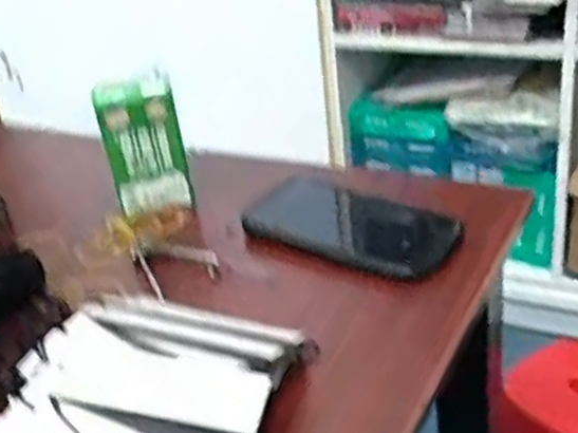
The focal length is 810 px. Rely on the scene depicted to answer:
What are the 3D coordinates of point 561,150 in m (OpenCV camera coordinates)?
(0.561, -0.136, 1.651)

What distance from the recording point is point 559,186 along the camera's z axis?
5.546 ft

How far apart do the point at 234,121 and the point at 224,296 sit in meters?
1.547

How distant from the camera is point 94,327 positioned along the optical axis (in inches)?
19.33

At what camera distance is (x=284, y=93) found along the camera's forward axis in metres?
1.962

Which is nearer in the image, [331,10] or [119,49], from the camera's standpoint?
[331,10]

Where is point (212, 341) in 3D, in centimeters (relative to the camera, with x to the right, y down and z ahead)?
(-4.5, 7.4, 48.0)

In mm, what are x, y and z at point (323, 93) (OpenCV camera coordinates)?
(80, -282, 1862)

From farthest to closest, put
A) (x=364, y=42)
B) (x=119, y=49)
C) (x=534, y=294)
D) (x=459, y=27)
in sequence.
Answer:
(x=119, y=49), (x=534, y=294), (x=364, y=42), (x=459, y=27)

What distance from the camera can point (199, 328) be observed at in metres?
0.499

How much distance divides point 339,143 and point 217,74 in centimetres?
36.3

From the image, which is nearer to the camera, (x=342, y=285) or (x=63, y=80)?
(x=342, y=285)

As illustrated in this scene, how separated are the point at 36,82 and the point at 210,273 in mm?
1740

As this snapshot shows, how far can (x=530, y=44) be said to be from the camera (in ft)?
4.992

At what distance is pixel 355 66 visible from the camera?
1760 millimetres

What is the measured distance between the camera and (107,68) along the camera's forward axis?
7.022ft

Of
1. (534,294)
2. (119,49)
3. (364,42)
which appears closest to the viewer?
(364,42)

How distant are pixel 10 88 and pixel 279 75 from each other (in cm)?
76.7

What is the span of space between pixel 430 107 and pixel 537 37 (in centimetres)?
26.4

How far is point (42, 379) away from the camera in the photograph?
1.503 ft

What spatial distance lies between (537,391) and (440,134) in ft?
2.056

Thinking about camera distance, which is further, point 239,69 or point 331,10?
point 239,69

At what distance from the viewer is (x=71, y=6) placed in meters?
2.059
